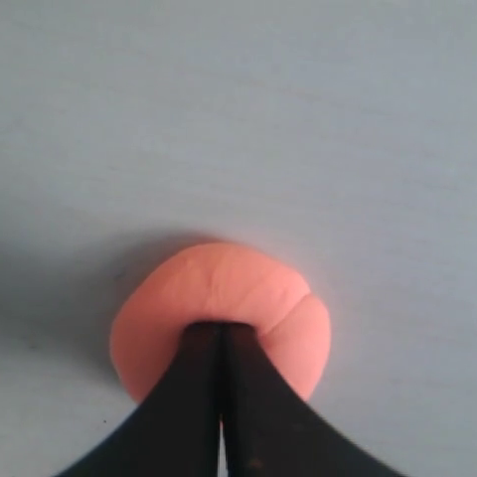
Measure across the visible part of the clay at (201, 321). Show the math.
Physical span ≈ 5.1 cm
Edge pixels: (113, 322), (330, 320)
Apparent span = √((330 - 113)² + (322 - 320)²) = 217 px
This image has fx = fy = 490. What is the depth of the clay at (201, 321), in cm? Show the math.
Distance = focal length · physical span / apparent span = 490 · 5.1 / 217 = 11.5 cm
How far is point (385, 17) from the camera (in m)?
0.103
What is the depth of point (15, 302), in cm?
12.4
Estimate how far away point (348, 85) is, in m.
0.107
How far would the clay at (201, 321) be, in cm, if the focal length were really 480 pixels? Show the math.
Distance = focal length · physical span / apparent span = 480 · 5.1 / 217 = 11.3 cm
